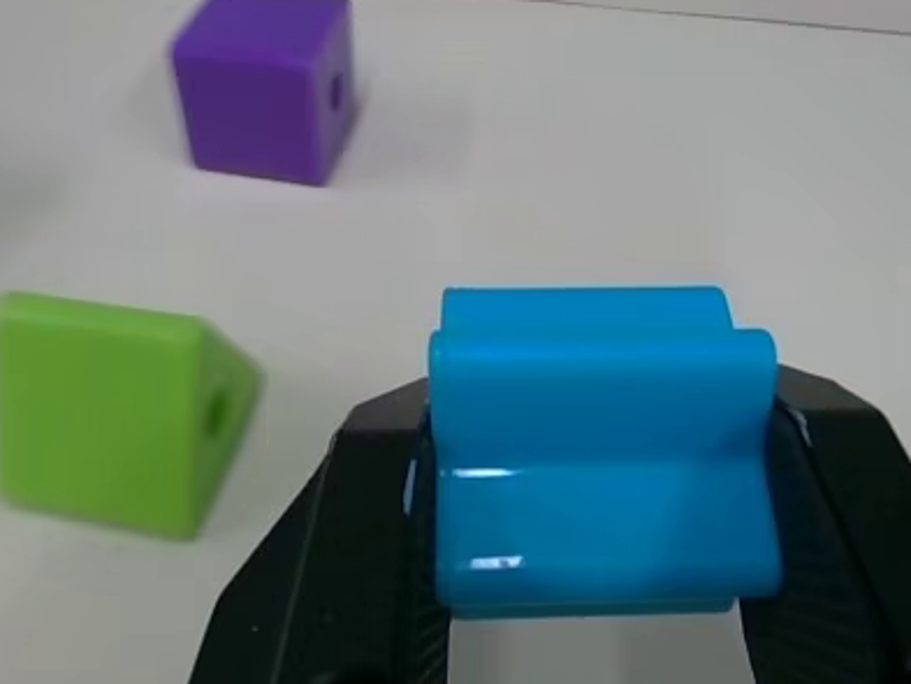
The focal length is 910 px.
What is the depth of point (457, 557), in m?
0.081
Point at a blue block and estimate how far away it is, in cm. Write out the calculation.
Pixel: (606, 439)
Edges: (601, 287), (608, 612)
Apparent size = sqrt((608 - 601)^2 + (612 - 287)^2) = 325 px
Physical size: about 2.9 cm
Depth = focal length * physical size / apparent size = 910 * 2.9 / 325 = 8.1 cm
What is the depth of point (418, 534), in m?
0.073
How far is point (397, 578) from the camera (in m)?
0.065
